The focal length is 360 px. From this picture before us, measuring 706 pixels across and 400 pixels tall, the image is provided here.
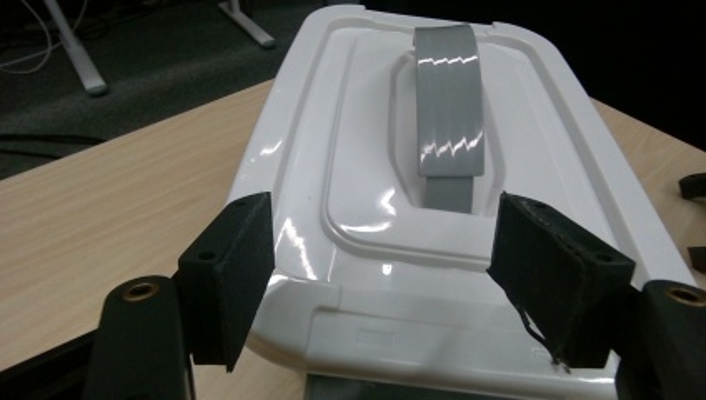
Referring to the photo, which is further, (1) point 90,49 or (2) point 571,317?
(1) point 90,49

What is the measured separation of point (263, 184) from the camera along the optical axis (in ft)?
0.45

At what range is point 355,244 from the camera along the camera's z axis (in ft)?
0.41

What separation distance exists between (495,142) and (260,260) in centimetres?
13.3

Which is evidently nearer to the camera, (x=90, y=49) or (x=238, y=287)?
(x=238, y=287)

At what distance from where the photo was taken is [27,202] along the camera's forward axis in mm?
286

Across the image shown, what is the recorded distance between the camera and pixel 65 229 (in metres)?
0.27

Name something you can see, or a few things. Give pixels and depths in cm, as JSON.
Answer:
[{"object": "grey handle", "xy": [448, 100], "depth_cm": 14.2}]

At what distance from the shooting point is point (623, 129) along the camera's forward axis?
1.375 ft

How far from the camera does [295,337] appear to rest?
0.303ft

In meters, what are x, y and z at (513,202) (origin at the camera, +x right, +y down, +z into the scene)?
(0.040, 0.001, 0.088)

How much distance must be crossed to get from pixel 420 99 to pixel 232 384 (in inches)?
7.53

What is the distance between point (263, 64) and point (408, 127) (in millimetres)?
1623

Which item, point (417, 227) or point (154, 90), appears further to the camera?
point (154, 90)

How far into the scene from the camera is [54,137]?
1218 mm

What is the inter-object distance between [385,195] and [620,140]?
1.312ft

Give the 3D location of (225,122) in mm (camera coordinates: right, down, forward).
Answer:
(-130, -79, 372)

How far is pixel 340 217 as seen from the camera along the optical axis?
130 millimetres
